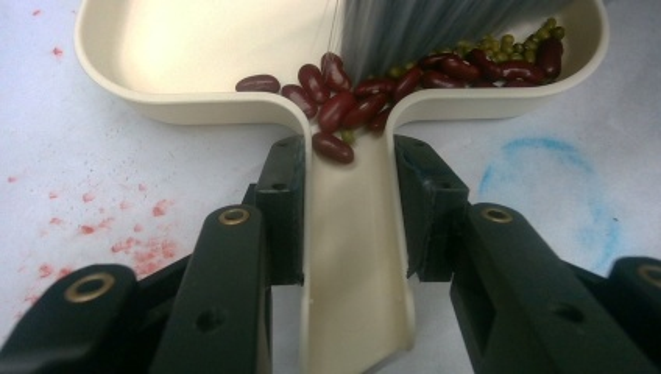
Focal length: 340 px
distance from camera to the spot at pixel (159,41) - 12.1 centimetres
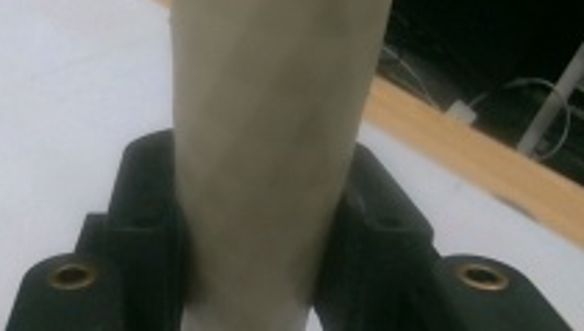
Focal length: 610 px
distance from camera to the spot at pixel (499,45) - 175.5 centimetres
